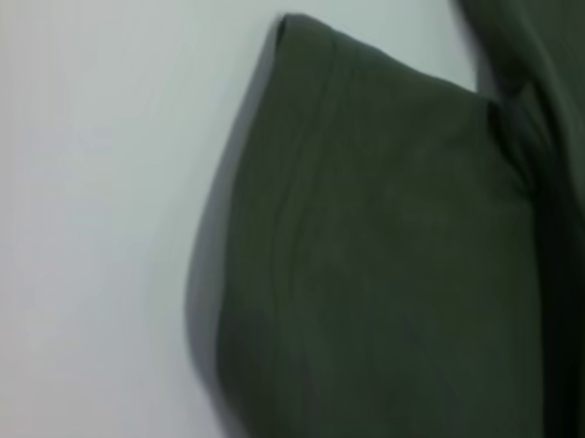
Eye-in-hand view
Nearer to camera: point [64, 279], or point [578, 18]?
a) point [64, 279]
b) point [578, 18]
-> a) point [64, 279]
